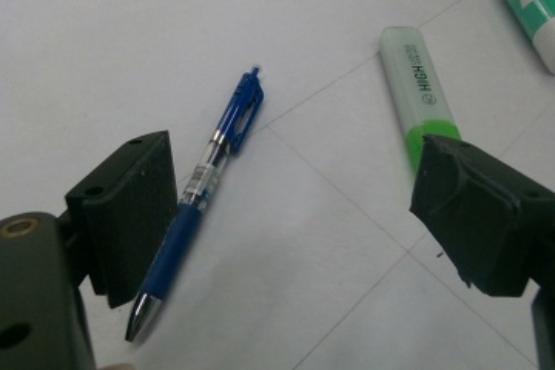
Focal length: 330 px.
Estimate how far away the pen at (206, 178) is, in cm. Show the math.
True span ≈ 13.6 cm
Edges: (127, 340), (256, 79)
Span in pixels = √((256 - 127)² + (340 - 79)²) = 291 px
Distance from the camera = focal length · true span / span in pixels = 330 · 13.6 / 291 = 15.4 cm
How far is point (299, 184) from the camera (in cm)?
15.5
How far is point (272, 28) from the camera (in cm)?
21.8
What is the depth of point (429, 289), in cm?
12.9
